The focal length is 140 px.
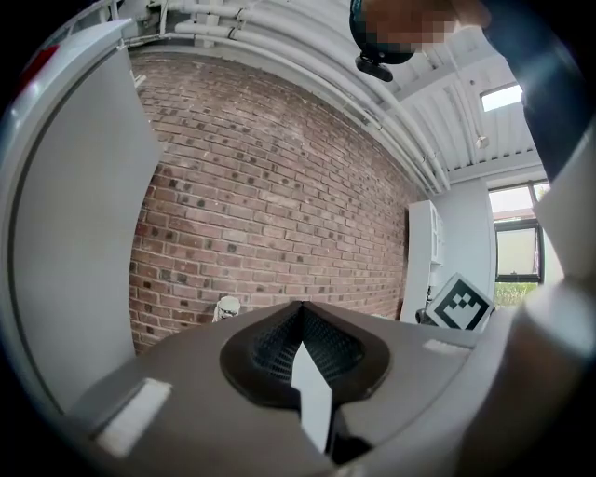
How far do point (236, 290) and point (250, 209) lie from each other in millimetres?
386

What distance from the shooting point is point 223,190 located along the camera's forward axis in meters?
0.588

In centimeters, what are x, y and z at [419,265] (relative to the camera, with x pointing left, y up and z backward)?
(-120.4, -30.0, -114.2)

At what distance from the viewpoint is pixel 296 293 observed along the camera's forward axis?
28.85 inches

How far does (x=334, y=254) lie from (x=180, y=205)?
2.840ft

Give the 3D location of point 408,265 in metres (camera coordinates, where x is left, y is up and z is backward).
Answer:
(-1.146, -0.305, -1.250)

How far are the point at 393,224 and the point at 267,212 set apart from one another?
1226 mm

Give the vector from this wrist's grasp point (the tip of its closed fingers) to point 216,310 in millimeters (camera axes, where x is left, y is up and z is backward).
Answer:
(331, -239, -356)

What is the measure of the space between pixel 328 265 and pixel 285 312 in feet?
2.559

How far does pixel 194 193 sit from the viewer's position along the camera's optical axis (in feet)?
1.730

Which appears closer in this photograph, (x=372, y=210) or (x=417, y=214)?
(x=372, y=210)

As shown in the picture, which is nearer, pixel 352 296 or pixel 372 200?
pixel 352 296

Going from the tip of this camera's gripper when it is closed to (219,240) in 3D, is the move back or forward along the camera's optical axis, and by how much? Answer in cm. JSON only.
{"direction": "forward", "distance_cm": 46.5}

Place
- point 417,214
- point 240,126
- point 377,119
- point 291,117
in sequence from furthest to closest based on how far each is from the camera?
1. point 417,214
2. point 377,119
3. point 291,117
4. point 240,126

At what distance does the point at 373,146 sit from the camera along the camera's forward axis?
120.5 centimetres

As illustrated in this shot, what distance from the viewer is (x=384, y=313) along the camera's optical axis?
3.682 ft

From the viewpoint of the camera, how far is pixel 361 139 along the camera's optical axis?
3.654 feet

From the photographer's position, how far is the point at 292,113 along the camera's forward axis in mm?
781

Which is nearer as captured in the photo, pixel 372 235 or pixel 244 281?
pixel 244 281

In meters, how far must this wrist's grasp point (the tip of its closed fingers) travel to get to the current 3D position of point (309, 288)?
0.706

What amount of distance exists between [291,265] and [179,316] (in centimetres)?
60.0

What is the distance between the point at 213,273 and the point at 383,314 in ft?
4.670

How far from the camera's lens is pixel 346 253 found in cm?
91.7

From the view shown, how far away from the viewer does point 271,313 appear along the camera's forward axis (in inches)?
3.58

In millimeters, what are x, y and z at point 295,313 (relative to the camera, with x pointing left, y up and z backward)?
(3, -57, -95)

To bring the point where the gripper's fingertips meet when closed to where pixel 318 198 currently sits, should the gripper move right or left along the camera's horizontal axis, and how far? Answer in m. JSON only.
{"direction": "right", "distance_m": 0.111}

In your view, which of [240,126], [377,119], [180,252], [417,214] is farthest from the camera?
[417,214]
